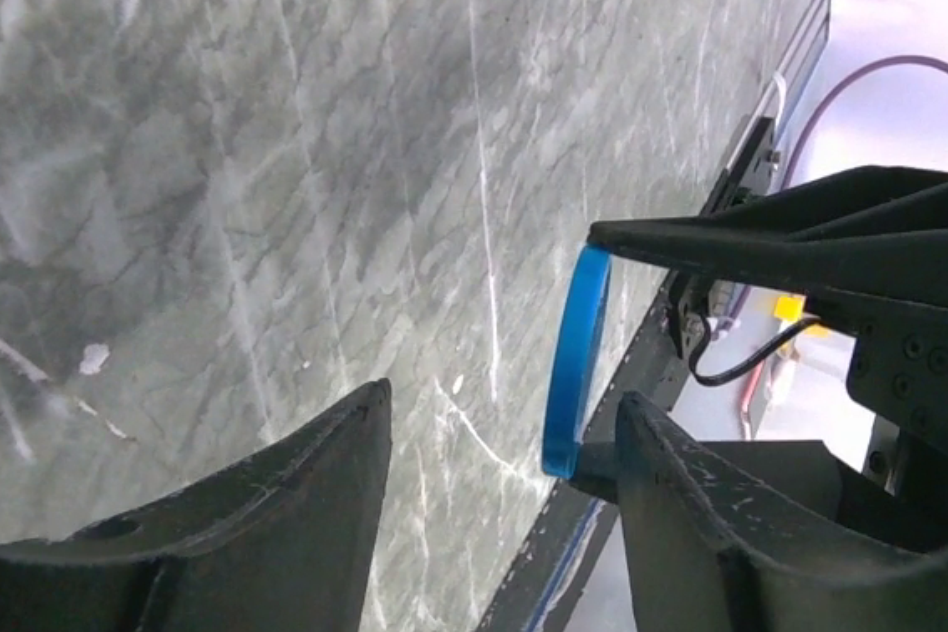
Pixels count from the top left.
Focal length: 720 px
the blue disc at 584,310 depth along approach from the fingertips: 0.009m
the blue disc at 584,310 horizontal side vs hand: Right
